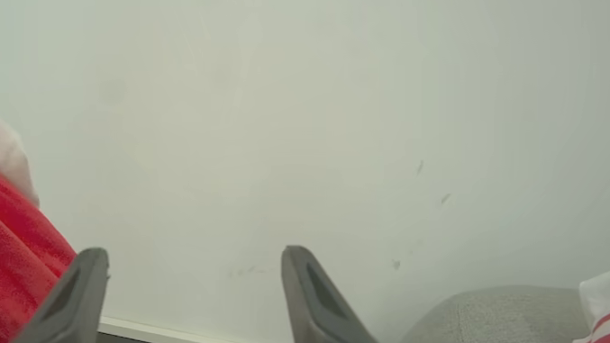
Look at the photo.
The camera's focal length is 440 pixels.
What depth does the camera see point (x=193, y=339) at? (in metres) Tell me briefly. Point (x=193, y=339) sits about 0.636 m away.
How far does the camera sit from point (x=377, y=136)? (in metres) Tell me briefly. It's 0.525 m away.
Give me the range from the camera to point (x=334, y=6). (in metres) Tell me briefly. Roughly 0.490 m from the viewpoint.
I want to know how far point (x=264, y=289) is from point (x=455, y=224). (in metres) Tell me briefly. Around 0.253 m.
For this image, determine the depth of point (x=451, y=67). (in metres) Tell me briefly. It's about 0.498 m away.
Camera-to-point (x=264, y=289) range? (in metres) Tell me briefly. Somewhere near 0.601 m.
